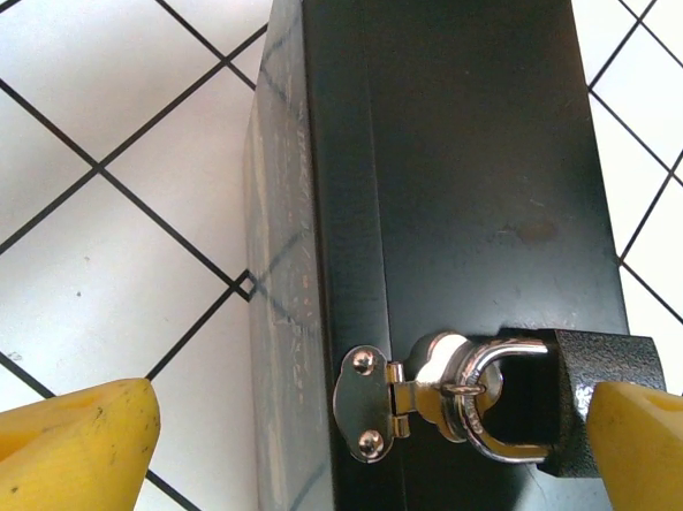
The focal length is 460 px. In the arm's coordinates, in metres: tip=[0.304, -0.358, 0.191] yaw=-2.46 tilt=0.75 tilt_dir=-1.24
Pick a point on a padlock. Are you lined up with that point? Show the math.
Padlock: at (613, 361)
Where the gripper would land if lowered straight down: (372, 403)
Offset right in the image ~ 0.055 m
Offset up in the image ~ 0.008 m
Image right, in the arm's axes = (cos(yaw), sin(yaw)) = (cos(-2.46), sin(-2.46)) = (-0.777, -0.630)
Image up, in the arm's axes = (-sin(yaw), cos(yaw)) = (0.630, -0.777)
Move = offset right * image right + offset up * image up = 0.055 * (-0.777, -0.630) + 0.008 * (0.630, -0.777) = (-0.038, -0.041) m
New position = tip + move = (0.304, -0.358) + (-0.038, -0.041) = (0.266, -0.399) m
Distance to move = sqrt((-0.038)**2 + (-0.041)**2) = 0.056 m
Lined up (within 0.02 m)? 0.056 >= 0.02, so no
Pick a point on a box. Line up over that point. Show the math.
Box: at (461, 131)
Where the gripper would land if lowered straight down: (372, 403)
Offset right in the image ~ 0.025 m
Offset up in the image ~ 0.066 m
Image right, in the arm's axes = (cos(yaw), sin(yaw)) = (cos(-2.46), sin(-2.46)) = (-0.777, -0.630)
Image up, in the arm's axes = (-sin(yaw), cos(yaw)) = (0.630, -0.777)
Move = offset right * image right + offset up * image up = 0.025 * (-0.777, -0.630) + 0.066 * (0.630, -0.777) = (0.022, -0.067) m
New position = tip + move = (0.304, -0.358) + (0.022, -0.067) = (0.326, -0.425) m
Distance to move = sqrt(0.022**2 + (-0.067)**2) = 0.071 m
Lined up before the move (within 0.02 m)? 0.071 >= 0.02, so no
